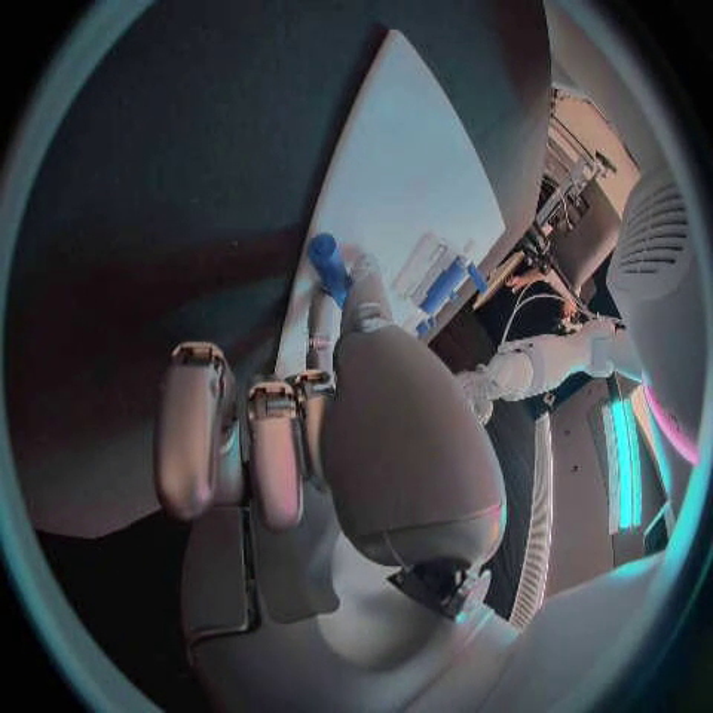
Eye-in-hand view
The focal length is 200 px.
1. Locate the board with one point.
[422, 164]
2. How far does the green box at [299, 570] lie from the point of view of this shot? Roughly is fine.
I can't find the green box in this picture.
